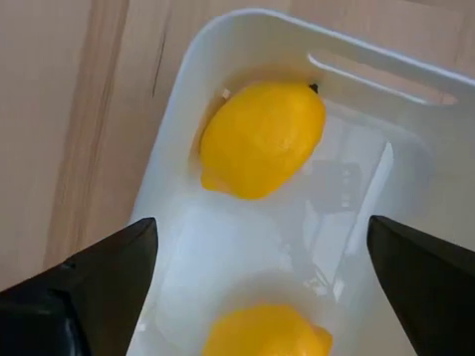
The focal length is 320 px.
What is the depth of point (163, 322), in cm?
20.8
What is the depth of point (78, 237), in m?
0.214
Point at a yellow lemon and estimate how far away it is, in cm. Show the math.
Location: (264, 129)
Edge pixels: (208, 189), (310, 87)
Span in pixels = sqrt((310 - 208)^2 + (189 - 87)^2) = 144 px
Physical span ≈ 6.9 cm
Distance = focal length * physical span / span in pixels = 320 * 6.9 / 144 = 15.3 cm
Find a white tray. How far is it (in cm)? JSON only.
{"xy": [439, 167], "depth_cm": 18.1}
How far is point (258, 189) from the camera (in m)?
0.151
